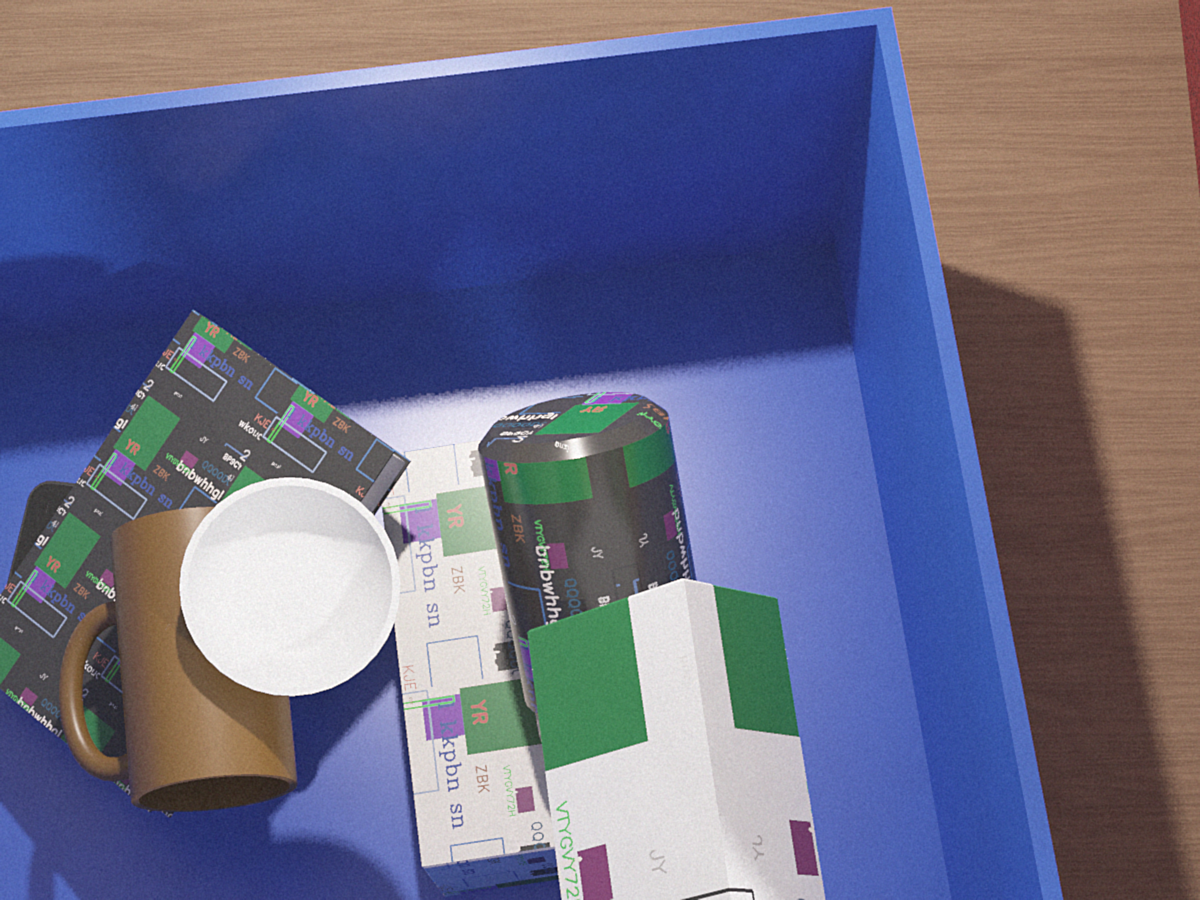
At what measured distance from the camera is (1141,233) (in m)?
1.36

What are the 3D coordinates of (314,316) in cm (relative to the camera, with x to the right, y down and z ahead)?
(-13.7, -6.4, 134.3)

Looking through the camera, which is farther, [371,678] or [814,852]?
[371,678]

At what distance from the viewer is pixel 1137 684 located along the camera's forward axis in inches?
50.57

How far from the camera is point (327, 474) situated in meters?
1.19

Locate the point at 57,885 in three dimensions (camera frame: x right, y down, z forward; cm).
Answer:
(-24.2, 19.4, 124.8)

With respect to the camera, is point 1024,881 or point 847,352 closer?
point 1024,881

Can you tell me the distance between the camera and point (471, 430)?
4.342 feet

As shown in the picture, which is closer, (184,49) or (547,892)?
(547,892)

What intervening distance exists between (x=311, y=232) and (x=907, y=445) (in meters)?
0.29

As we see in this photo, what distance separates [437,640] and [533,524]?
12.3 cm

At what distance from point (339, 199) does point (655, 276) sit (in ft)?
0.60

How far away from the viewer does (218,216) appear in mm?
1240

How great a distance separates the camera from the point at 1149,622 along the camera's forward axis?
1295 millimetres

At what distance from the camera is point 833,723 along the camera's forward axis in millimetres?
1275

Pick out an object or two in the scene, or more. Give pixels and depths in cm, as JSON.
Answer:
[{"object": "box", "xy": [464, 684], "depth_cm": 120.9}]

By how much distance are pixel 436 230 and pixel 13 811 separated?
1.066ft

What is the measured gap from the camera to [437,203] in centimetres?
125.7
